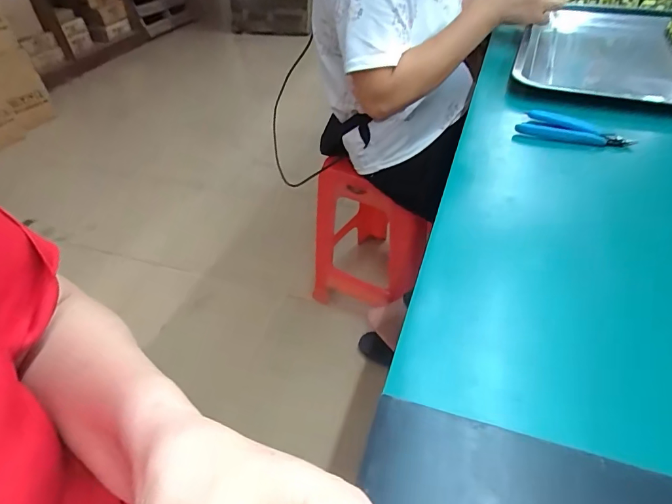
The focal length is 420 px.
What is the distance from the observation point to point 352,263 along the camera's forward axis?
1647mm

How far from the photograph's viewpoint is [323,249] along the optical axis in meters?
1.204

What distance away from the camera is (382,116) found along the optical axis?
766 mm

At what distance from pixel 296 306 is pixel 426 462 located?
1.145m

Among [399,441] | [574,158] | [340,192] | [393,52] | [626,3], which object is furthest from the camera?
[340,192]

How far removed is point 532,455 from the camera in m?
0.225

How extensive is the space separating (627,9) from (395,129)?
457 millimetres

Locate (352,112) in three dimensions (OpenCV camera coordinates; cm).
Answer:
(3.5, -28.8, 86.6)

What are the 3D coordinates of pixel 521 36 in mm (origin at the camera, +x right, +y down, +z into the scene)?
(313, -362, 705)

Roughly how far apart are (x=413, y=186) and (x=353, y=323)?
487mm

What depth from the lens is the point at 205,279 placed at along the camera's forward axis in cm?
142.5

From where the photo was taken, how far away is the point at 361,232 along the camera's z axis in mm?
1558

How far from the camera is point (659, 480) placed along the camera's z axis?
211 millimetres

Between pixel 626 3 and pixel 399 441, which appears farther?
pixel 626 3

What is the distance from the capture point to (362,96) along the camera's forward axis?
0.738 m

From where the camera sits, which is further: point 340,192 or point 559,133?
point 340,192

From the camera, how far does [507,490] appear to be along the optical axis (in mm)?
215

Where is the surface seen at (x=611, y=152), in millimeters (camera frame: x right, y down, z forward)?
(298, -107, 453)

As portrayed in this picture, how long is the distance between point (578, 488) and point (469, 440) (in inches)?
2.14

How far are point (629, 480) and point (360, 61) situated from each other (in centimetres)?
63.4

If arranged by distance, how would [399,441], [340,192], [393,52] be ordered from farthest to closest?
[340,192] → [393,52] → [399,441]

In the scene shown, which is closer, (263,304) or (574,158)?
(574,158)

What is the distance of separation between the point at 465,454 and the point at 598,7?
0.864 meters
